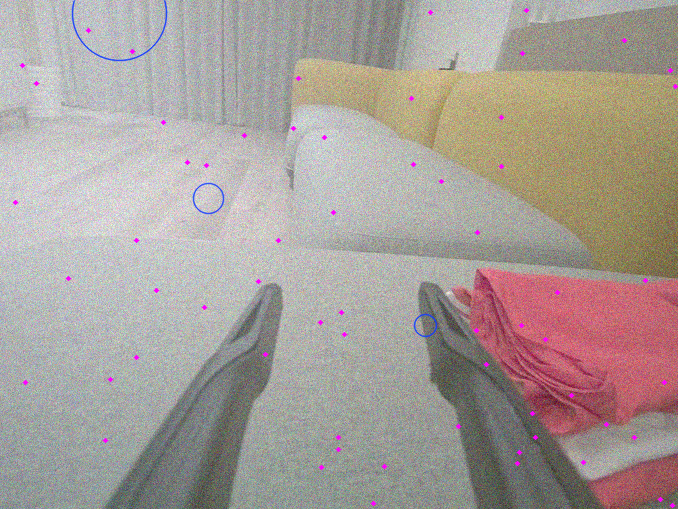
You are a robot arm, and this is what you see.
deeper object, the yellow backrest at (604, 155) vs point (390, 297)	yellow backrest at (604, 155)
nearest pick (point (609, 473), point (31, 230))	point (609, 473)
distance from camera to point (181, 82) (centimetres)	319.7
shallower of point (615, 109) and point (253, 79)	point (615, 109)
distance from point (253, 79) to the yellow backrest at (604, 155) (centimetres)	322.7
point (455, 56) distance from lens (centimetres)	208.4
